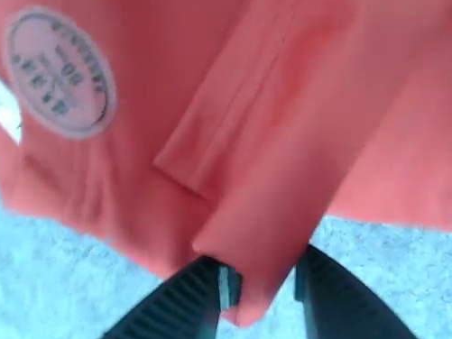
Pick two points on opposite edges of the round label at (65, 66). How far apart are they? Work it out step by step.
Physical span ≈ 3.3 cm
Edge pixels: (22, 100), (95, 44)
Apparent span = √((95 - 22)² + (100 - 44)²) = 92 px
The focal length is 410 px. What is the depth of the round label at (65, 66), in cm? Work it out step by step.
Depth = focal length · physical span / apparent span = 410 · 3.3 / 92 = 14.7 cm
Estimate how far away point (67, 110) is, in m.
0.142
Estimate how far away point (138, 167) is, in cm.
14.9
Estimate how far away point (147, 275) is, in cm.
18.6
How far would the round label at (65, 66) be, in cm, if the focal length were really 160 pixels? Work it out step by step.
Depth = focal length · physical span / apparent span = 160 · 3.3 / 92 = 5.7 cm
